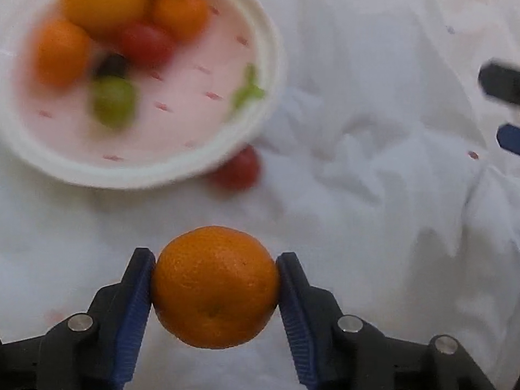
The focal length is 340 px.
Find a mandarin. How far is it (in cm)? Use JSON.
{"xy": [215, 285], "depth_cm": 9.7}
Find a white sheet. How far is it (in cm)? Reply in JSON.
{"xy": [375, 207], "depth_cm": 20.3}
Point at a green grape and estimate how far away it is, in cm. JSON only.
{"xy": [112, 99], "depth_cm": 18.2}
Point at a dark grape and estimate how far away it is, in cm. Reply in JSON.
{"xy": [110, 64], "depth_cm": 19.9}
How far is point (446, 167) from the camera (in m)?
0.213
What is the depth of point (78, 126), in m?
0.199
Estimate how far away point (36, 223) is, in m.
0.174
